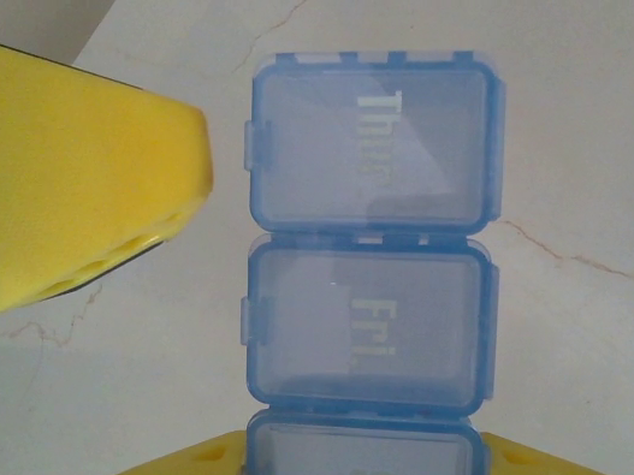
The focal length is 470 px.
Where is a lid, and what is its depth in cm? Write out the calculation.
Location: (366, 141)
Edges: (372, 228), (375, 54)
Size in the image = √((375 − 372)² + (228 − 54)²) = 174 px
Physical size ≈ 2.8 cm
Distance = focal length × physical size / size in the image = 470 × 2.8 / 174 = 7.6 cm
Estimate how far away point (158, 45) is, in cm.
38.2
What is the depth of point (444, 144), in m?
0.07
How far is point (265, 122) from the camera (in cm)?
7.7
